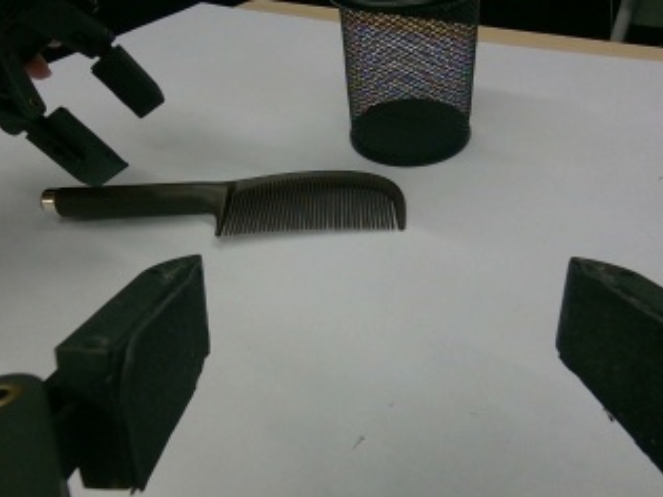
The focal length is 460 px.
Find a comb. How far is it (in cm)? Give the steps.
Location: (302, 201)
Edge pixels: (47, 212), (403, 198)
Size in the image = sqrt((403 - 47)**2 + (212 - 198)**2) = 356 px
Physical size ~ 21.6 cm
Distance = focal length * physical size / size in the image = 460 * 21.6 / 356 = 27.9 cm
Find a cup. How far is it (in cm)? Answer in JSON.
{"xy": [409, 36], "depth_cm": 23.9}
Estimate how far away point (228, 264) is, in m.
0.25
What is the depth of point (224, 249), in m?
0.26
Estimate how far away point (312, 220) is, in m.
0.26
